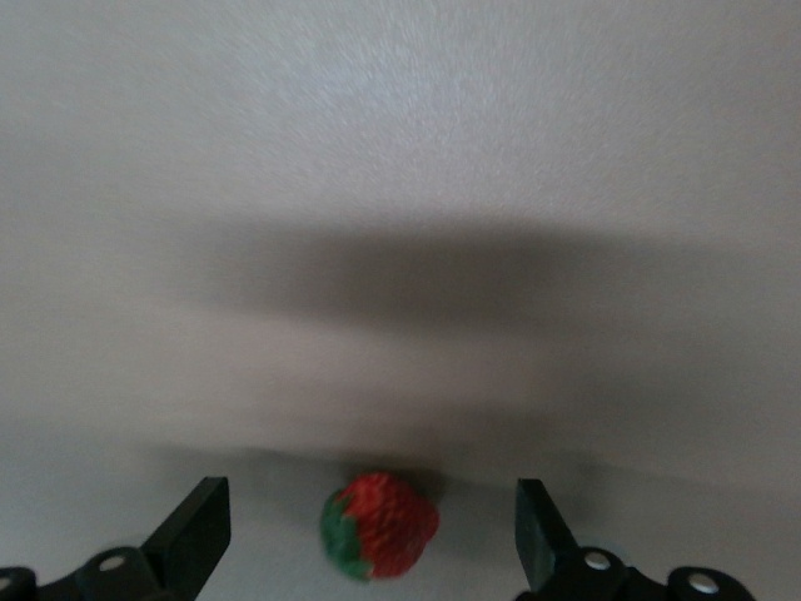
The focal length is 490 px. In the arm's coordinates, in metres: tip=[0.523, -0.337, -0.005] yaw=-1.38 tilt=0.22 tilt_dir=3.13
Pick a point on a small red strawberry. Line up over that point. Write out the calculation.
Small red strawberry: at (377, 525)
Where the gripper would land: (373, 489)
Error right in the image ≈ 0.003 m
Error up in the image ≈ 0.004 m
Image right, in the arm's axes = (cos(yaw), sin(yaw)) = (cos(-1.38), sin(-1.38)) = (0.190, -0.982)
Image up, in the arm's axes = (-sin(yaw), cos(yaw)) = (0.982, 0.190)
Move = error right × image right + error up × image up = 0.003 × (0.190, -0.982) + 0.004 × (0.982, 0.190) = (0.004, -0.002) m
Target = tip + move = (0.523, -0.337) + (0.004, -0.002) = (0.527, -0.339) m
Length of the move = √(0.004² + (-0.002)²) = 0.004 m
Lined up to begin with (within 0.02 m)? 0.004 < 0.02, so yes
